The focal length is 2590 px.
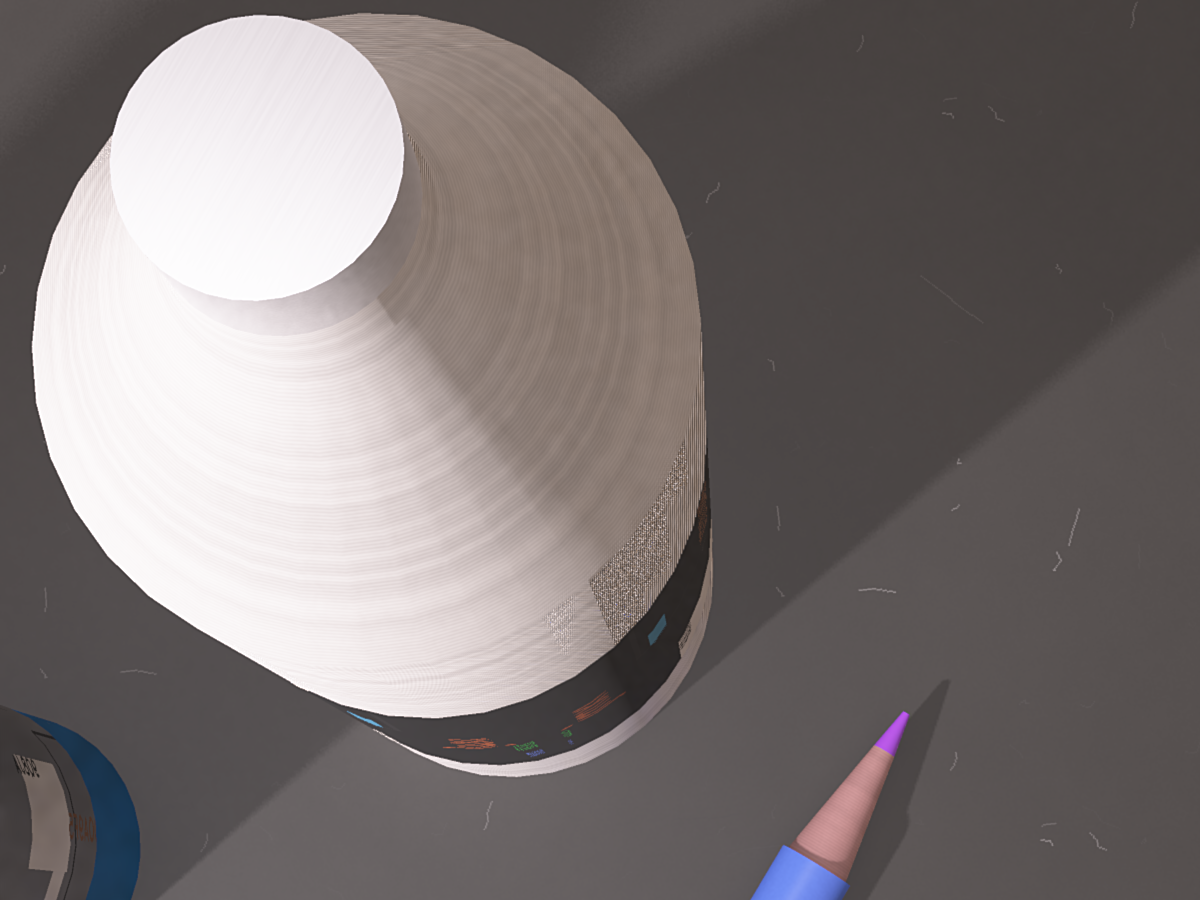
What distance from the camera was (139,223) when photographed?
26.2 centimetres

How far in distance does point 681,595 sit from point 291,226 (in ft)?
0.65

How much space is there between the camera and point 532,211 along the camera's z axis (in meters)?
0.30

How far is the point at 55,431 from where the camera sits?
0.33 metres

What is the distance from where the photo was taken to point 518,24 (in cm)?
59.1

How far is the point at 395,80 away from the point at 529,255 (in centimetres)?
2.6

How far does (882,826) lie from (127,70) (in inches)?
9.48

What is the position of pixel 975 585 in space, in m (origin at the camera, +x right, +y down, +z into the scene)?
(0.081, 0.029, 0.562)

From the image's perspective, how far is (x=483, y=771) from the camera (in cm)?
54.7

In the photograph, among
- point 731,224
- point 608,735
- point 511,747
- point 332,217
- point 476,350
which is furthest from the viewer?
point 731,224

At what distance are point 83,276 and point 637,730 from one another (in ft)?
0.86

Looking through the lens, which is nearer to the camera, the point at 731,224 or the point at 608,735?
the point at 608,735

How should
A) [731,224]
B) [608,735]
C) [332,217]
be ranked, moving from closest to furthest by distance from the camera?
[332,217], [608,735], [731,224]

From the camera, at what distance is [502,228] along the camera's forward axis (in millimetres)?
298

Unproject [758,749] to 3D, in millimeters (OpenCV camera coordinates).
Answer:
(34, 64, 558)

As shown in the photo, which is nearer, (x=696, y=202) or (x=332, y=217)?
(x=332, y=217)

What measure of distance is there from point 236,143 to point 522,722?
0.634 feet

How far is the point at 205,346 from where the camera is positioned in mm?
287

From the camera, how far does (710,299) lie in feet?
1.89

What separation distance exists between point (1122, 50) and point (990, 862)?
18.4 centimetres

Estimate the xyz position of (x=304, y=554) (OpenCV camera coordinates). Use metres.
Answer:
(-0.036, 0.013, 0.313)

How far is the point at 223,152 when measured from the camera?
26.2cm
